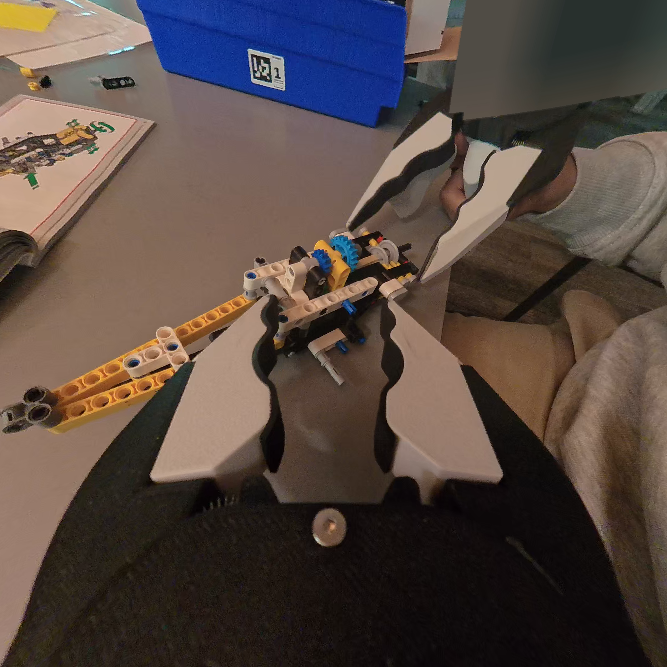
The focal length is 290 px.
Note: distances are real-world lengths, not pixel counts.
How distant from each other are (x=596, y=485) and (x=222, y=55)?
0.497 m

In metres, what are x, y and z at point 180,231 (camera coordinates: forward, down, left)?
(0.225, -0.080, 0.120)

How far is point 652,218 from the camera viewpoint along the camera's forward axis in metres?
0.245

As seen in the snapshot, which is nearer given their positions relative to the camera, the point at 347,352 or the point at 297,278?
the point at 297,278

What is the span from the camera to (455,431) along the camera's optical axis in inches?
2.82

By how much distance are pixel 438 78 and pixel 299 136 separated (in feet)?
1.138

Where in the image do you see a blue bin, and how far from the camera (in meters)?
(274, 44), 0.297 meters

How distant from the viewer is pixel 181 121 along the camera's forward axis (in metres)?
0.300

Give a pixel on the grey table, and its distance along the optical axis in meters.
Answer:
[214, 196], 0.250 meters

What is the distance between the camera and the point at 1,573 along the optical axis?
119mm

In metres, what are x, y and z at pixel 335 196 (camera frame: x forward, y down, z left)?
(0.273, -0.130, -0.001)

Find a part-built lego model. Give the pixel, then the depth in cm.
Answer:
[318,281], 15.2 cm

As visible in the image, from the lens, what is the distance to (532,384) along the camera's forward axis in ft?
0.749

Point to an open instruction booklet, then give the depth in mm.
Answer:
(58, 166), 237 mm

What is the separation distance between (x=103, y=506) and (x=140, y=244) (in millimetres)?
211

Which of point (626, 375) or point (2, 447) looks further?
point (626, 375)

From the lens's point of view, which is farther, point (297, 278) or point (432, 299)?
point (432, 299)

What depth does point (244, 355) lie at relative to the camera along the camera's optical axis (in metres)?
0.096

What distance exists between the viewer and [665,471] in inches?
4.96

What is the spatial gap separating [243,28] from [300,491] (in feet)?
1.389

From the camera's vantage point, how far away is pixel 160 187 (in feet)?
0.806
